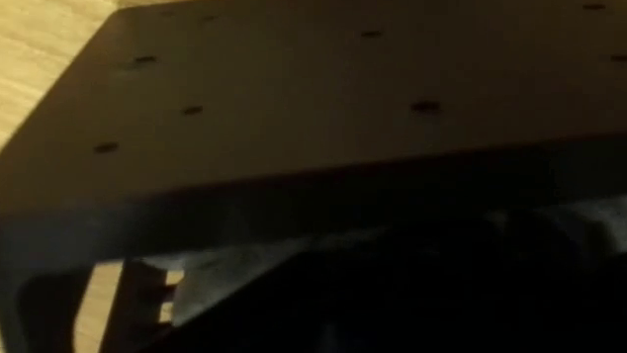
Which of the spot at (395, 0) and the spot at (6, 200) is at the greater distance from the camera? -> The spot at (395, 0).
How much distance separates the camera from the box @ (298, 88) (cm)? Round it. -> 13 cm.
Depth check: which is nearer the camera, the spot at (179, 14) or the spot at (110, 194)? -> The spot at (110, 194).
